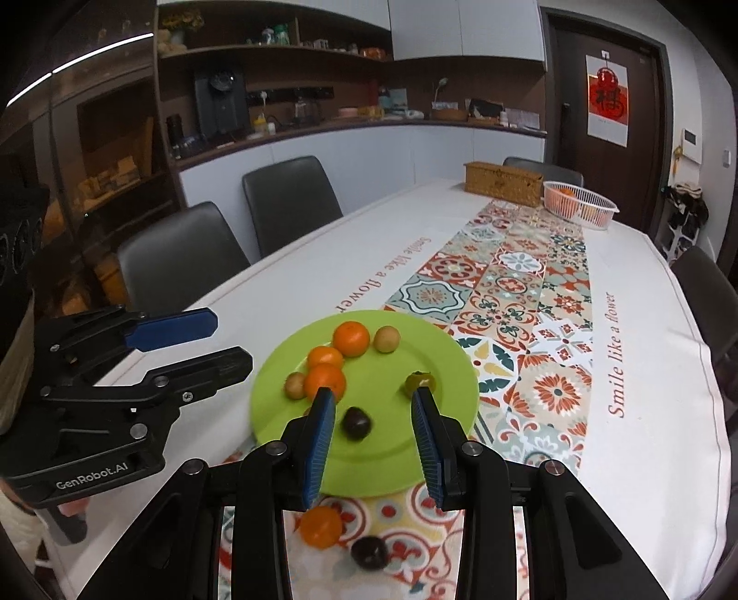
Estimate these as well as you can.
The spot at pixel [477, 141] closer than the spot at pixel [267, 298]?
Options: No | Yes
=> No
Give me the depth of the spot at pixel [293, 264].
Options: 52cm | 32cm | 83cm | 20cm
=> 52cm
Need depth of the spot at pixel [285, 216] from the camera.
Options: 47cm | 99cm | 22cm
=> 99cm
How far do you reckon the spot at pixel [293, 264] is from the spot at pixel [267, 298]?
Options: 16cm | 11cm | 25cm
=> 11cm
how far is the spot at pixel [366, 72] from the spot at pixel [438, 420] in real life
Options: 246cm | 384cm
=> 246cm
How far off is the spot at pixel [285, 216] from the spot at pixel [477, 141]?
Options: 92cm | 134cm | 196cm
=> 134cm
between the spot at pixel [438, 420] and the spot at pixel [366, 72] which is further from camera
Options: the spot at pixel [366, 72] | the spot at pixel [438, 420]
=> the spot at pixel [366, 72]
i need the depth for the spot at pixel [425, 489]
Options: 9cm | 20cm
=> 20cm
